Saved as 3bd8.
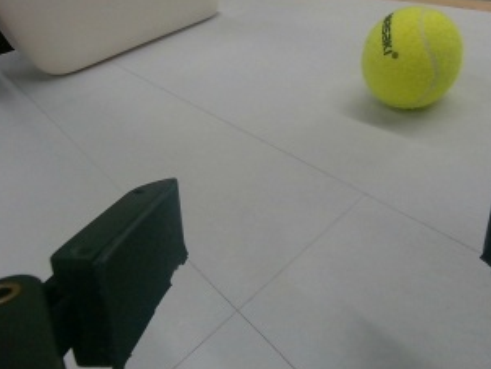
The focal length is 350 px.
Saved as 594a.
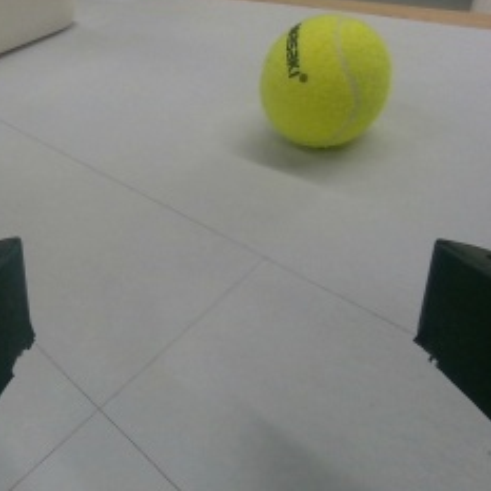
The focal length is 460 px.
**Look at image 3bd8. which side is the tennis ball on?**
right

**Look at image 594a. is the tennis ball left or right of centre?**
right

